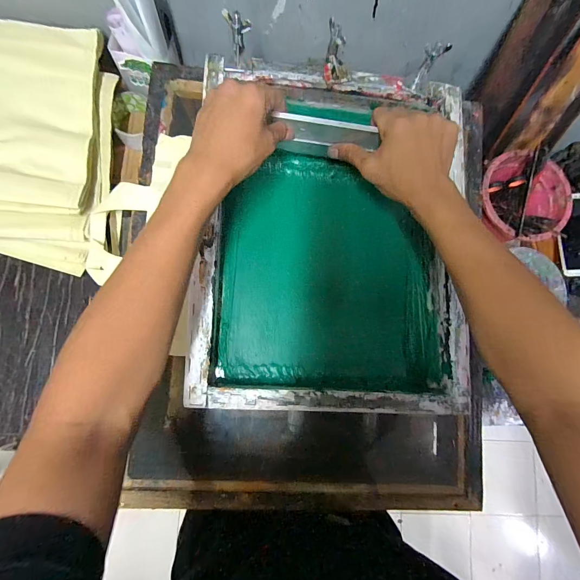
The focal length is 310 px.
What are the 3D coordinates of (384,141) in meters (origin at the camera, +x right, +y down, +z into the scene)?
(0.105, -0.165, 0.341)

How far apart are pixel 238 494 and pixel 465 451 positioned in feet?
1.024

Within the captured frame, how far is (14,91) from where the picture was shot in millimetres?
489

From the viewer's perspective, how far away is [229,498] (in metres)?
0.396

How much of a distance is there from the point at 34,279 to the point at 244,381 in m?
0.449

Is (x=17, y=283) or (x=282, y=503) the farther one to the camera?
(x=17, y=283)

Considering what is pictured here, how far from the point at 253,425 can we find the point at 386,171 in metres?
0.413

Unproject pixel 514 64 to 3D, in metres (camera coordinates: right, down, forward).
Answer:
(0.342, -0.344, 0.466)

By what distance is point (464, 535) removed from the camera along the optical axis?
125.7cm

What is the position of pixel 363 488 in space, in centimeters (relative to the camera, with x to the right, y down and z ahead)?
(9.8, 26.3, 40.5)

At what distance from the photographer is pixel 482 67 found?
0.540m

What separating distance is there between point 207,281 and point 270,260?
0.315ft

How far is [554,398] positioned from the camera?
0.754 ft

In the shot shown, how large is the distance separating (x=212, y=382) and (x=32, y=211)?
0.404 m

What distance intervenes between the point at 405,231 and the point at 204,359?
0.320m

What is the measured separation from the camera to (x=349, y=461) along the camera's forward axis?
465 mm

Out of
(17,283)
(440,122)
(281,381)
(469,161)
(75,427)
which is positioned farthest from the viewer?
(17,283)

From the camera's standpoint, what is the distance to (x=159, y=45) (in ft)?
1.576

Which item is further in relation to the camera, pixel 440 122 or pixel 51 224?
pixel 51 224

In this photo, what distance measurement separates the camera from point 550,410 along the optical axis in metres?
0.230

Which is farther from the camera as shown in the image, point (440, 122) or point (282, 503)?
point (282, 503)

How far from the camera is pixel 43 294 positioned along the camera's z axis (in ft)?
1.785

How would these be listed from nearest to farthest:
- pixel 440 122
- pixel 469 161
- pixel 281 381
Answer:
pixel 440 122, pixel 281 381, pixel 469 161
